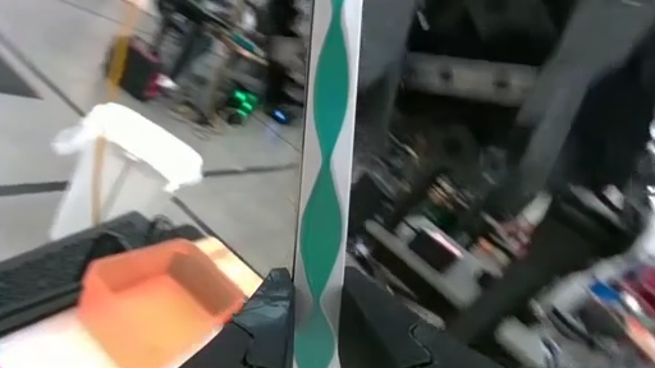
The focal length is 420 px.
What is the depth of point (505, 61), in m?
0.153
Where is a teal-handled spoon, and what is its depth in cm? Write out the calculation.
Pixel: (323, 178)
Endpoints: (300, 198), (348, 201)
Apparent size = sqrt((348 - 300)^2 + (201 - 198)^2) = 48 px
Real size ≈ 1.0 cm
Distance from the camera = focal length * real size / apparent size = 420 * 1.0 / 48 = 8.8 cm
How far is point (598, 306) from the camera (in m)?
3.314
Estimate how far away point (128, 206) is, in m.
1.632
